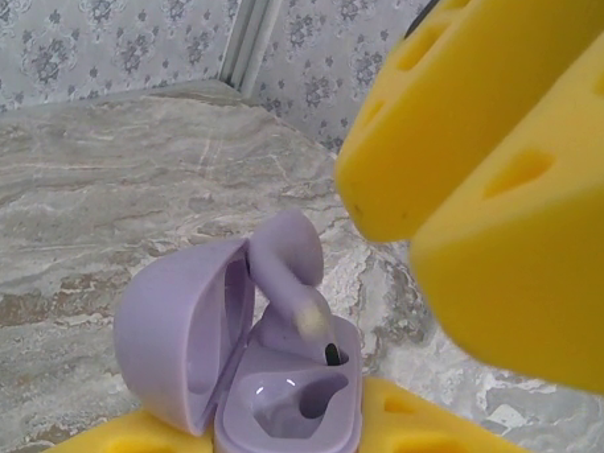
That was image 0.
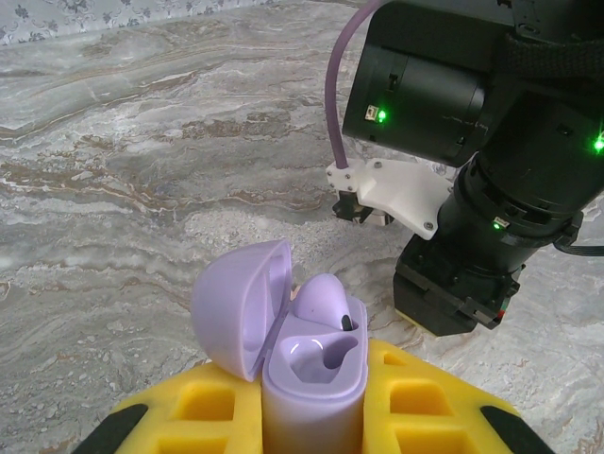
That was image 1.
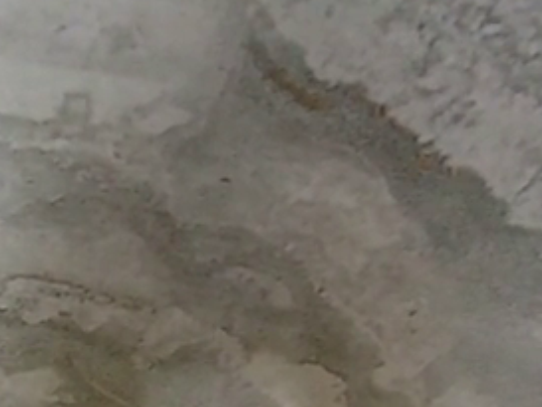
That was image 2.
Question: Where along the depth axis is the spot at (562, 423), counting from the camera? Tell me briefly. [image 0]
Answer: Looks like 433 millimeters.

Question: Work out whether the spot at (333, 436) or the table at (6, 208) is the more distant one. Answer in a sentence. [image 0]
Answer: The more distant is the table at (6, 208).

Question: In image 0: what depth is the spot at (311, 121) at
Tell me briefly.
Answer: Roughly 766 millimeters.

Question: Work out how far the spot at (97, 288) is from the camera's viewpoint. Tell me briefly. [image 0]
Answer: 356 millimeters from the camera.

